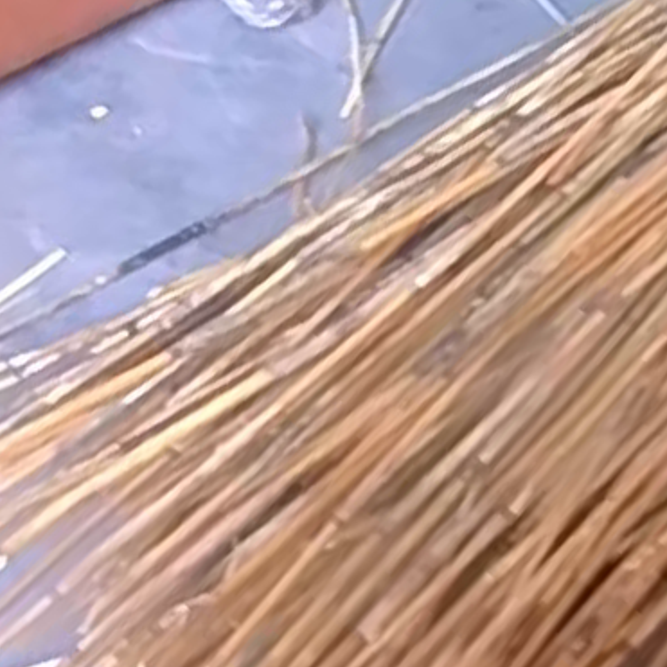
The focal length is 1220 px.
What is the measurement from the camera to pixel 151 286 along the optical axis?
87.6 cm

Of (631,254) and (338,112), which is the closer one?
(631,254)

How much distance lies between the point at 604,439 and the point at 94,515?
0.31 metres

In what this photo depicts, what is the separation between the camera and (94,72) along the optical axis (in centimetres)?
99.3

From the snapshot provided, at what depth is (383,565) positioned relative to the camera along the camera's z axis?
28.15 inches

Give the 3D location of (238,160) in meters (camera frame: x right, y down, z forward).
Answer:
(-0.075, -0.135, 0.945)

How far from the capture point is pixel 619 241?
0.82 m

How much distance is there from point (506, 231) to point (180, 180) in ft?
0.89

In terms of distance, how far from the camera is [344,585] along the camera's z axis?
0.71 meters

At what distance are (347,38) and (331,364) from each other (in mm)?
359

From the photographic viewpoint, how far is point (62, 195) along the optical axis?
936 millimetres

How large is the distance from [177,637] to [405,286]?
0.868 feet

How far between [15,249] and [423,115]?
0.33 metres

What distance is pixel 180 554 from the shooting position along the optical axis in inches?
27.11

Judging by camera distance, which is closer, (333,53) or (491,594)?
(491,594)

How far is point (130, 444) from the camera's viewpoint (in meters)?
0.78

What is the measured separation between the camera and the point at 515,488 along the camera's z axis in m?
0.73

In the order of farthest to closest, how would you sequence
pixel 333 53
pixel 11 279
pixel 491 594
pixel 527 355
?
pixel 333 53 → pixel 11 279 → pixel 527 355 → pixel 491 594

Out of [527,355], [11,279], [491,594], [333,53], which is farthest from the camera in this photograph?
[333,53]

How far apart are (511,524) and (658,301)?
192 mm

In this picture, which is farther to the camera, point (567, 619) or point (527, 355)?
point (527, 355)

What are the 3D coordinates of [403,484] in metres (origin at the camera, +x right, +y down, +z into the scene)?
(0.043, 0.092, 0.754)

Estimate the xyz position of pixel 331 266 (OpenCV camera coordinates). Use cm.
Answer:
(-0.1, -4.5, 81.9)
